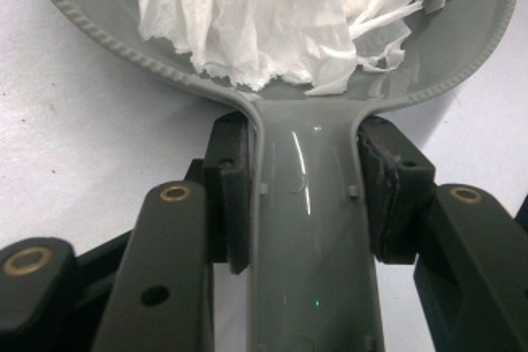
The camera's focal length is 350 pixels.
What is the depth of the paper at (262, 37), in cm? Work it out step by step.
Physical span: about 9.3 cm
Opposite edges: (142, 37), (404, 37)
Span in pixels = 404 - 142 = 262 px
Depth = focal length * physical span / span in pixels = 350 * 9.3 / 262 = 12.4 cm
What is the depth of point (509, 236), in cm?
6.6
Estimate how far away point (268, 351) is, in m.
0.074
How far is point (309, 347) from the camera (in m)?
0.075
